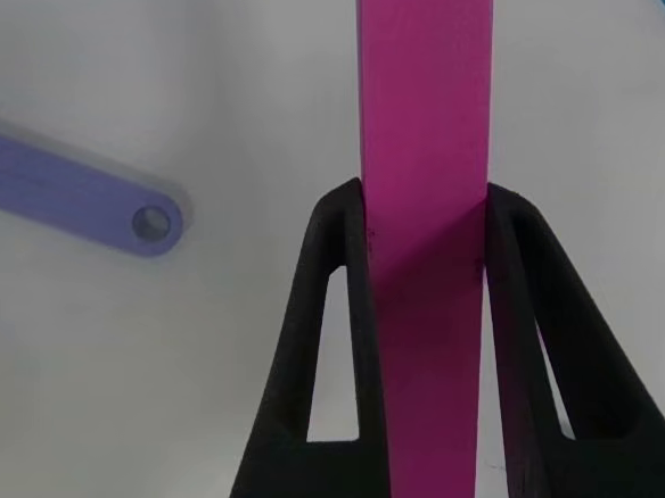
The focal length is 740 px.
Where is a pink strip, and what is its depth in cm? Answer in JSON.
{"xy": [426, 64], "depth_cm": 11.3}
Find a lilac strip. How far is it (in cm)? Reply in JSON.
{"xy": [5, 175], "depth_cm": 18.6}
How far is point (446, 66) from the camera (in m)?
0.113
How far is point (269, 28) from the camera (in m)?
0.228
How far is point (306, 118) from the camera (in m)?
0.228
